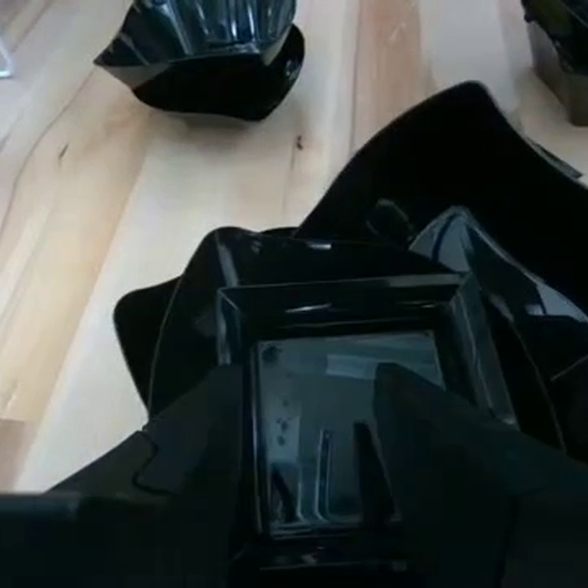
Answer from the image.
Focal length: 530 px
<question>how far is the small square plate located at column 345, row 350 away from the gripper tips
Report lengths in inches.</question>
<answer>roughly 0.4 inches</answer>
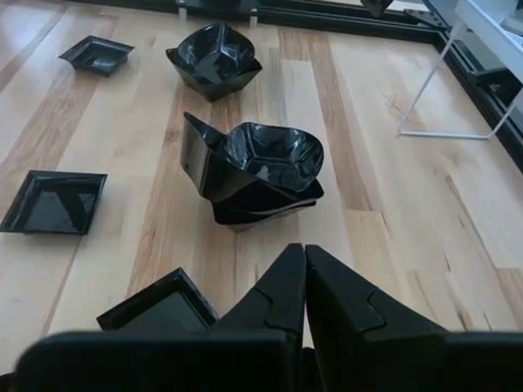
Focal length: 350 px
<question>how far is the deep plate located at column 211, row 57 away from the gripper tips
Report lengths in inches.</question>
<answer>roughly 14.2 inches</answer>
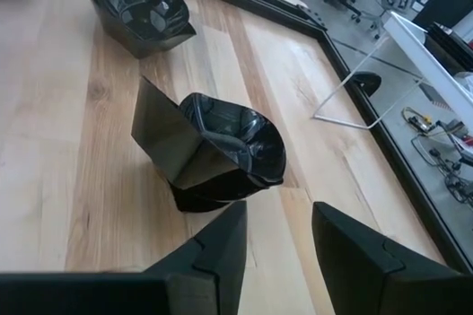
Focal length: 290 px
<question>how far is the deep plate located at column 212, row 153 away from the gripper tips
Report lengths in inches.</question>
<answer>roughly 2.6 inches</answer>
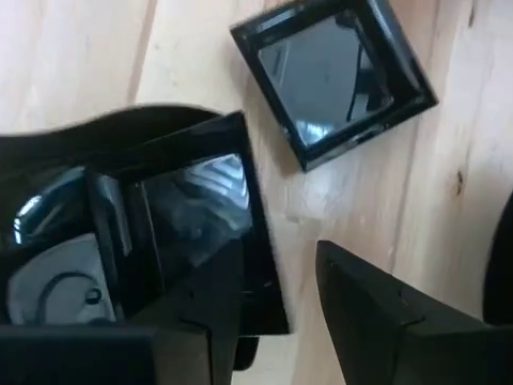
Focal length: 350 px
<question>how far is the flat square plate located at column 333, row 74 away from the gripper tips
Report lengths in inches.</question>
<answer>roughly 3.1 inches</answer>
